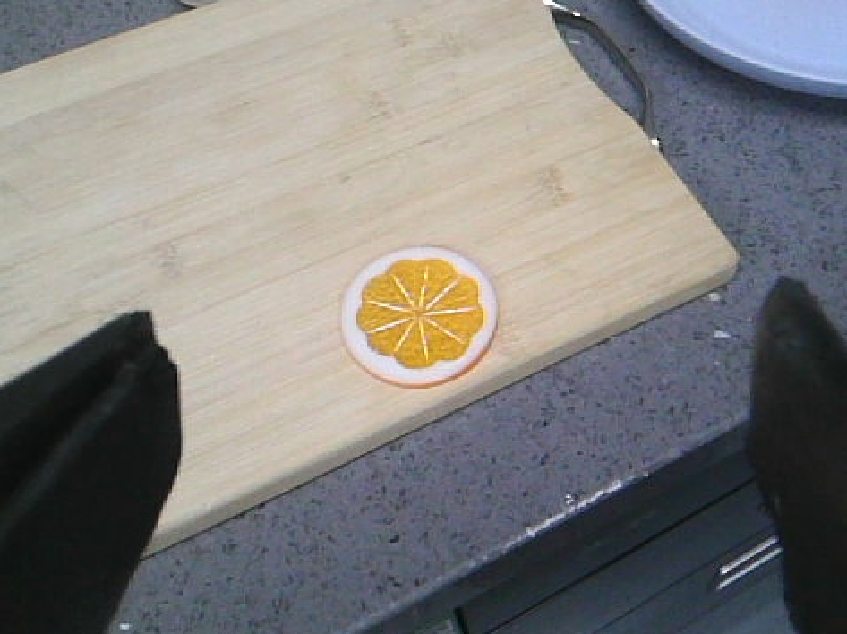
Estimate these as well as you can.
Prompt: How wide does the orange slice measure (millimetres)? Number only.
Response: 57

